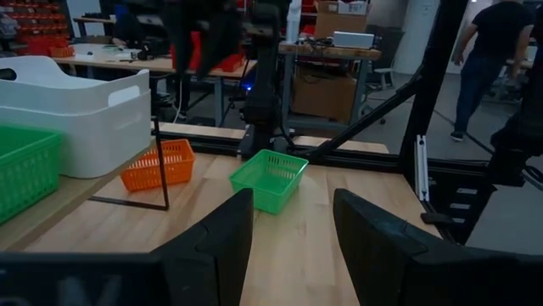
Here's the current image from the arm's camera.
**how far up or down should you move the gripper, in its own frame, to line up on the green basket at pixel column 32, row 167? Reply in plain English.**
For the arm to point straight at the green basket at pixel column 32, row 167, its up/down shift in the end effector's frame is 4.4 centimetres down.

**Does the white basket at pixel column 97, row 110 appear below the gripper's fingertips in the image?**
No.

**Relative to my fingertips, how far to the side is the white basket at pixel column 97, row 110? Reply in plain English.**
The arm's lateral step to align the jaws with the white basket at pixel column 97, row 110 is 21.0 centimetres left.

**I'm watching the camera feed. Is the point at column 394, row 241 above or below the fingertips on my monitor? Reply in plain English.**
In the photo, the point at column 394, row 241 is below the fingertips.

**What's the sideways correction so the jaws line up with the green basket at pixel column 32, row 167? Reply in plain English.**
Relative to the jaws, the side-to-side position of the green basket at pixel column 32, row 167 is 24.3 centimetres left.

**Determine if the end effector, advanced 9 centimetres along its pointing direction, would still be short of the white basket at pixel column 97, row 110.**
yes

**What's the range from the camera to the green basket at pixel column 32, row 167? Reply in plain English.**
The green basket at pixel column 32, row 167 has a depth from the camera of 26.2 centimetres.

